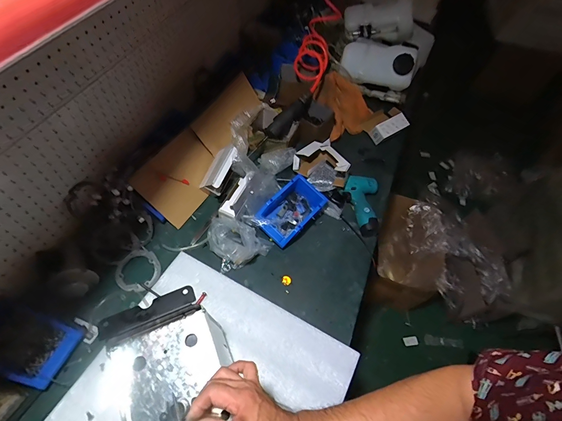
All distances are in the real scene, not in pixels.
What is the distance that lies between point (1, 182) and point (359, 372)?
1395 mm

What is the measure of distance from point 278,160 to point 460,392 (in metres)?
0.72

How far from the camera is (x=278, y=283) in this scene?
2.586ft

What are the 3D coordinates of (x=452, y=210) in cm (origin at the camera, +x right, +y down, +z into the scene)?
(82.8, -0.1, 148.4)

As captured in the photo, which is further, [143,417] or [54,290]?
[54,290]

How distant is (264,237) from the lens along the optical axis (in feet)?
2.79

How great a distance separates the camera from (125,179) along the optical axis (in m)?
0.77

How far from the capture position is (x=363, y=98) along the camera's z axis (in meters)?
1.13

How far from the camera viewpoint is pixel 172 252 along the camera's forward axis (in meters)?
0.81

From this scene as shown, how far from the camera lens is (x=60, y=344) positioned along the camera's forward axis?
0.65m

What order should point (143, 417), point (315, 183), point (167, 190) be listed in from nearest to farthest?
point (143, 417) < point (167, 190) < point (315, 183)

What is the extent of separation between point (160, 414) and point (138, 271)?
43.4 centimetres

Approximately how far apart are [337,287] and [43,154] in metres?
0.74

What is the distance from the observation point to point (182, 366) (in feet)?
1.47

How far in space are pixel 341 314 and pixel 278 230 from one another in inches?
10.57

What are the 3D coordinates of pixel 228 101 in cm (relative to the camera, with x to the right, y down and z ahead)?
(-16.1, -33.3, 93.8)

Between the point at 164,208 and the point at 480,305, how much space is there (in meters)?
1.33

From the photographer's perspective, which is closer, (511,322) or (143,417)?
(143,417)

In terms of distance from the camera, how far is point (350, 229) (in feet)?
2.94

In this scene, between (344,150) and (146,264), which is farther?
(344,150)

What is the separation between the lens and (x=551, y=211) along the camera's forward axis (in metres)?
1.32

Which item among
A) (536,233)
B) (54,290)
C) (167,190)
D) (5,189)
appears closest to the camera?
(5,189)

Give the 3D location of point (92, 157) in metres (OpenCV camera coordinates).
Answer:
(-0.467, -0.131, 0.760)
